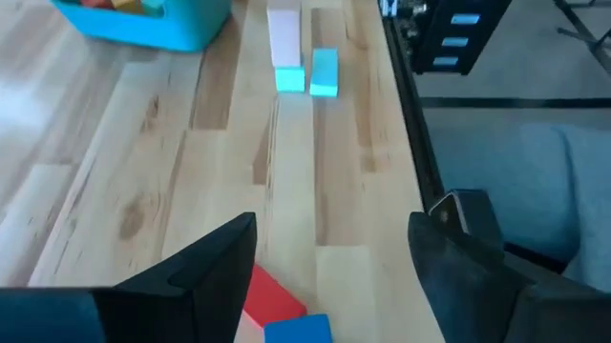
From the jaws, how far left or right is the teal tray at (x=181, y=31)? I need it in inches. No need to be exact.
left by 6 in
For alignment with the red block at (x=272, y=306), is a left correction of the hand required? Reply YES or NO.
YES
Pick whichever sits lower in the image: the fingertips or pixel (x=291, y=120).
the fingertips
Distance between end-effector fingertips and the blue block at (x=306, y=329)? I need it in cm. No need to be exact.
6 cm
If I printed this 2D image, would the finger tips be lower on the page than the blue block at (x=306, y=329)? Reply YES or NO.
NO
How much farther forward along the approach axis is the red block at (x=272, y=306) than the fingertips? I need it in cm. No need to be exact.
7 cm
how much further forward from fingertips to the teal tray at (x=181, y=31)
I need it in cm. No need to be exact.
27 cm
